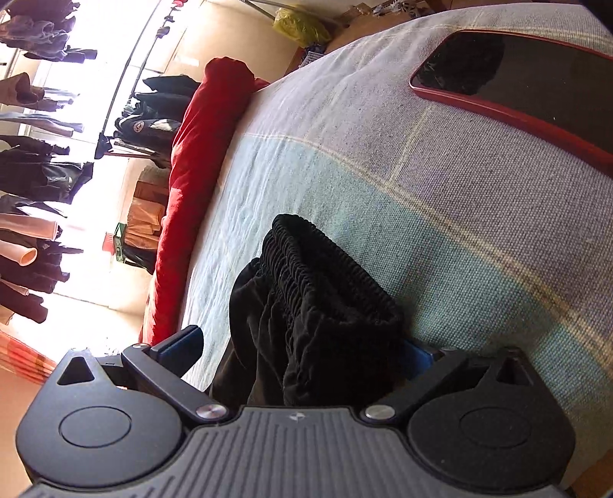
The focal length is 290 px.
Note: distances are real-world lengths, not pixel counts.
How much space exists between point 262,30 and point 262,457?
270.1 centimetres

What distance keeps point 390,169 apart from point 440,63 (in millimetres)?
80

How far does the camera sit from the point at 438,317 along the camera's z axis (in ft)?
0.350

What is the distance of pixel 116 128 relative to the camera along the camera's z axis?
1.278 metres

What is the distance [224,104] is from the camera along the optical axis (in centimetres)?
64.2

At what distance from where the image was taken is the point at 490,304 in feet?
0.286

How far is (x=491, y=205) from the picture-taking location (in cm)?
9.4

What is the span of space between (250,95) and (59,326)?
2.590 m

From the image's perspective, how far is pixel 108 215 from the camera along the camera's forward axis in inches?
83.38

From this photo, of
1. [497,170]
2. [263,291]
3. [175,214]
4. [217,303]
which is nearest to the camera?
[497,170]

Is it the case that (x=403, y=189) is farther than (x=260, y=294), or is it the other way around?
(x=260, y=294)

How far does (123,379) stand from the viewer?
0.074 m

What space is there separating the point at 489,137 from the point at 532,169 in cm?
2.9

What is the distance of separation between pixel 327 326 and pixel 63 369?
0.089 metres

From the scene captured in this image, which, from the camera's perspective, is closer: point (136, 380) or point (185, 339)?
point (136, 380)

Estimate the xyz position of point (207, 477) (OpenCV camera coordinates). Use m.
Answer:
(-0.016, 0.037, 0.037)

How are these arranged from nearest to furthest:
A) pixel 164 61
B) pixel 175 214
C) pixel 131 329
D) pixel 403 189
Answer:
pixel 403 189
pixel 175 214
pixel 164 61
pixel 131 329

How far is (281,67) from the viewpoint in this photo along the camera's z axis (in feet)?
6.699

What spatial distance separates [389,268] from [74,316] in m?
3.019

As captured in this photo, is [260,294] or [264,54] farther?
[264,54]

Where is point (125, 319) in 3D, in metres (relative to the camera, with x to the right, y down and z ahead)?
(-1.758, 0.578, 2.481)

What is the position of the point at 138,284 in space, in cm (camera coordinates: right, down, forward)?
(-153.6, 20.8, 244.0)

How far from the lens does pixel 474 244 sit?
0.098 metres
